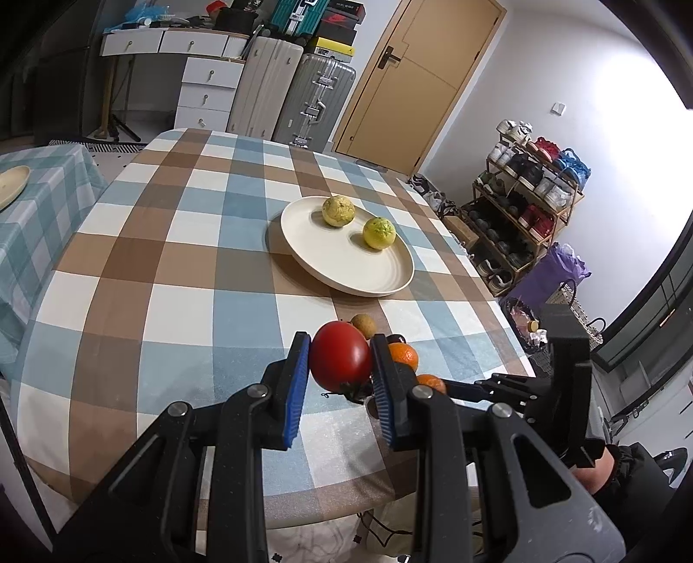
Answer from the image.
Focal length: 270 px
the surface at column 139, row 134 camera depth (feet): 4.2
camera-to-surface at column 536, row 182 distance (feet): 4.1
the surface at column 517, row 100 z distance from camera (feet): 5.4
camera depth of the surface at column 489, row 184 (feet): 5.2
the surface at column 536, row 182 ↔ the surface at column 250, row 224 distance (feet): 5.5
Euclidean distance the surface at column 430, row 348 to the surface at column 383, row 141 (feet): 8.5
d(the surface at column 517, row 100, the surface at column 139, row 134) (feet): 10.3
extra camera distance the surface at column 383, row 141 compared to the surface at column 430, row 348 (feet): 7.0
